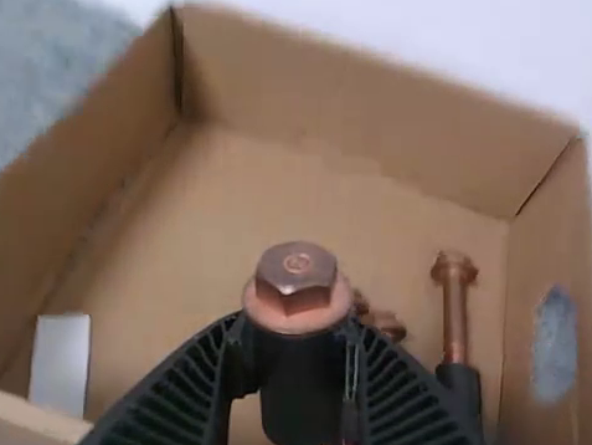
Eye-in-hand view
- sensor-to-point at (361, 174) distance (millimeters): 290
- the point at (454, 32) distance from lens (millimeters): 247
- dist the point at (361, 174) to the point at (52, 298) (millimeters): 154
- depth to the point at (52, 298) (millimeters): 218
- the point at (212, 417) observed depth (millimeters): 97
- the point at (510, 219) distance from viewpoint (millimeters): 283
- depth to the point at (186, 152) (millimeters): 278
- camera-to-point at (494, 162) distance (millimeters): 261
